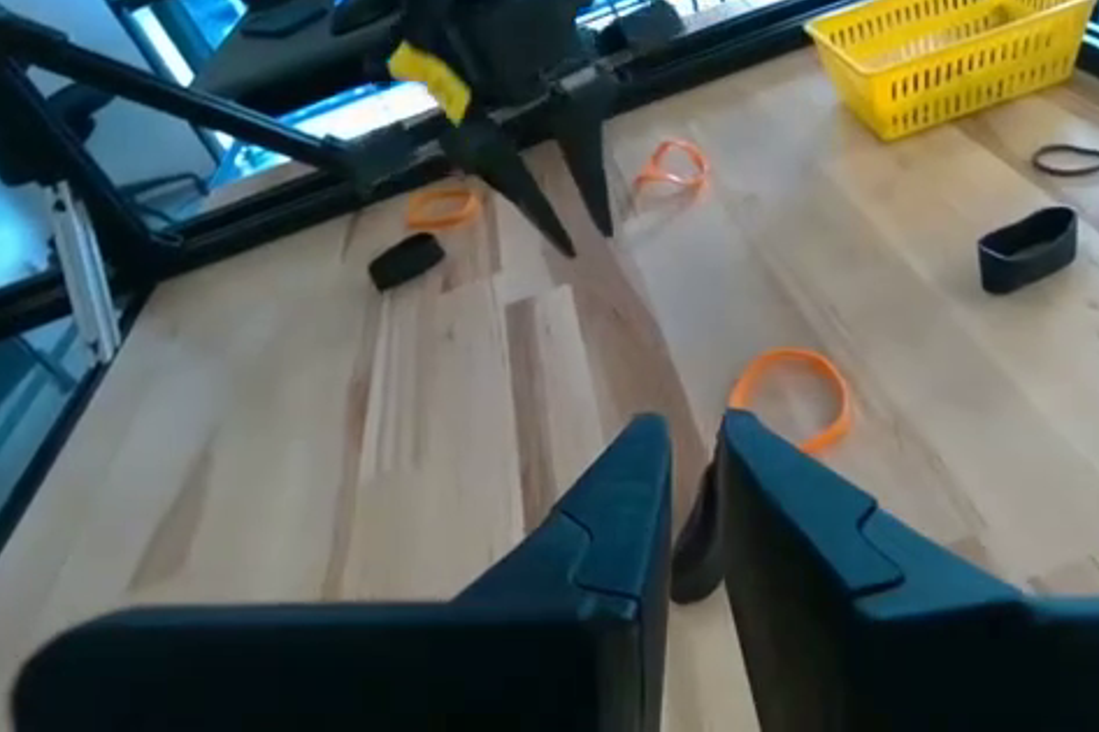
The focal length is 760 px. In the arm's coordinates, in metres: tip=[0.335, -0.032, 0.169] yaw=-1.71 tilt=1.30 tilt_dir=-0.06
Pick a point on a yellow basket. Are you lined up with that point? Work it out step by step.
Yellow basket: pixel (988, 45)
Spot straight below the gripper: below the picture
Gap right in the picture ≈ 0.182 m
Gap up in the picture ≈ 0.383 m
Picture right, in the arm's axes = (cos(yaw), sin(yaw)) = (cos(-1.71), sin(-1.71)) = (-0.139, -0.990)
Picture up, in the arm's axes = (-sin(yaw), cos(yaw)) = (0.990, -0.139)
Move = gap right × picture right + gap up × picture up = 0.182 × (-0.139, -0.990) + 0.383 × (0.990, -0.139) = (0.354, -0.233) m
Target = tip + move = (0.335, -0.032) + (0.354, -0.233) = (0.689, -0.265) m
Distance to move = √(0.354² + (-0.233)²) = 0.424 m
Lined up (within 0.02 m)? 0.424 ≥ 0.02, so no
